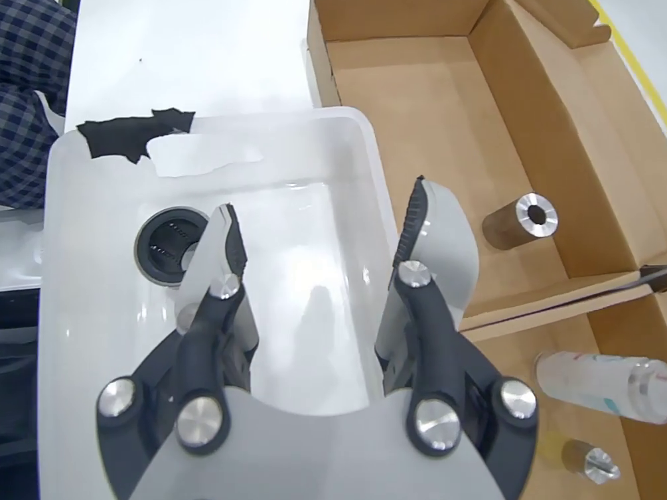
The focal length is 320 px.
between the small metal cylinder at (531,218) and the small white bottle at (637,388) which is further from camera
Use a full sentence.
Checking the small metal cylinder at (531,218) against the small white bottle at (637,388), the farther from the camera turns out to be the small metal cylinder.
